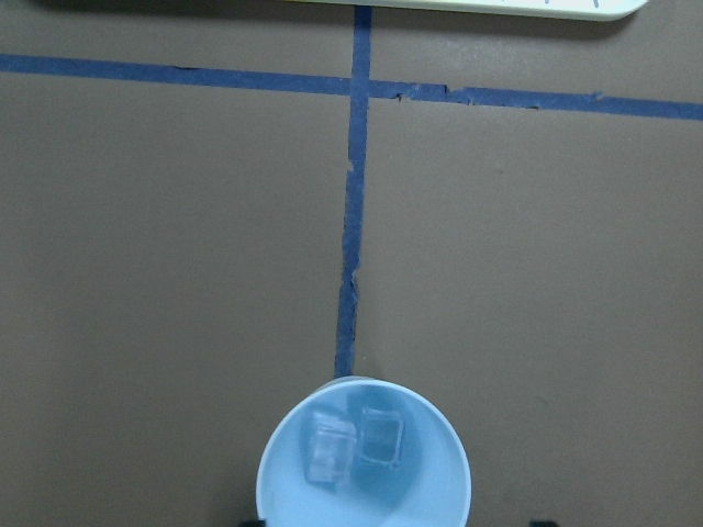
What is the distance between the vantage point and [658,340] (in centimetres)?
27.5

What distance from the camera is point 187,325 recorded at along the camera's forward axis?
0.27m

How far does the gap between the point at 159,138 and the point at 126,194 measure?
1.36 inches

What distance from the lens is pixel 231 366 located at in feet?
0.87

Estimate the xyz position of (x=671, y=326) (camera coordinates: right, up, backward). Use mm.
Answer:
(174, -35, -276)

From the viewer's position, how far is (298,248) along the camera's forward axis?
271mm

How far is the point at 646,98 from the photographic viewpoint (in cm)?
28.6

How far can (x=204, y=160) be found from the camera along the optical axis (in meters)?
0.27

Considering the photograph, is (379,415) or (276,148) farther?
(276,148)

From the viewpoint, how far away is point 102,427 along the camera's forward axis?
25.9 centimetres

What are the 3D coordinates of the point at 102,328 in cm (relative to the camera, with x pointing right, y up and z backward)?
(-12.9, -3.5, -26.3)

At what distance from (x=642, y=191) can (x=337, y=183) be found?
16.9 cm

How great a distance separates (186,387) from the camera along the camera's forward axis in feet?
0.86

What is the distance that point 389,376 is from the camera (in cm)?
26.7

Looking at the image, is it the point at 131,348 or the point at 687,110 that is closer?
the point at 131,348

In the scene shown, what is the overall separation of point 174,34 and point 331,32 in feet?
0.28

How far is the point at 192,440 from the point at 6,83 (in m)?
0.21

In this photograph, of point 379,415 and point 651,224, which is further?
point 651,224

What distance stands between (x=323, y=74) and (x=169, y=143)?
0.300 ft

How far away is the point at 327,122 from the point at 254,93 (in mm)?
43

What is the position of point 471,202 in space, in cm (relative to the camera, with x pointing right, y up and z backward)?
(6.5, 3.2, -27.7)
